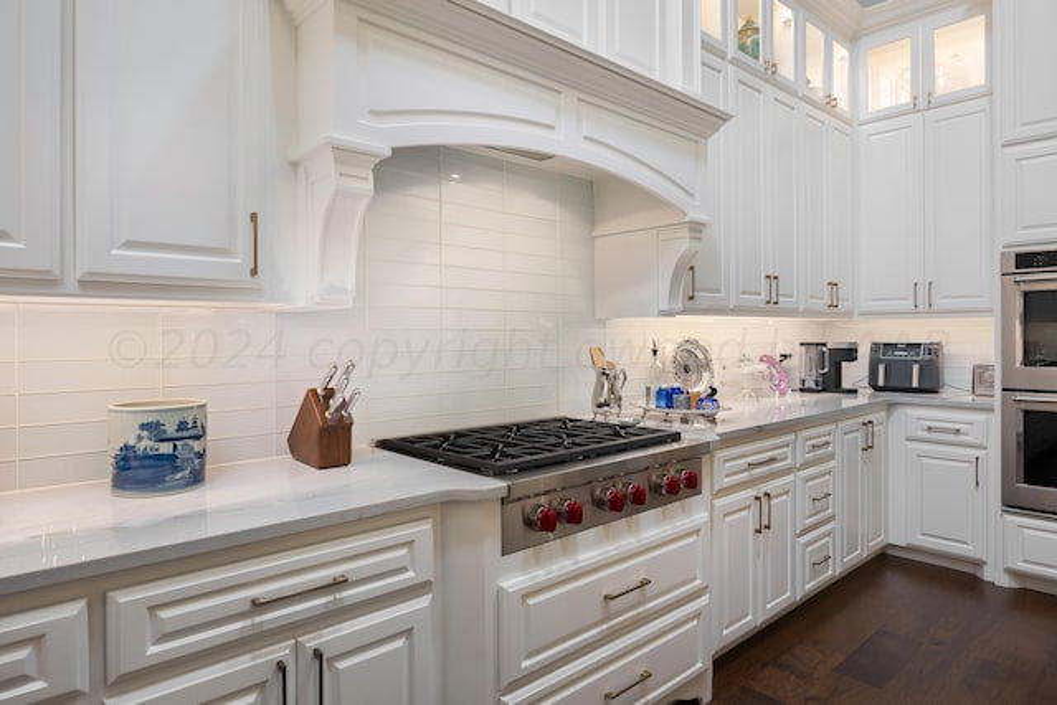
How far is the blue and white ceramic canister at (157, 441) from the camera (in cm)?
148.2
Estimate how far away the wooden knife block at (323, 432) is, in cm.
178.8
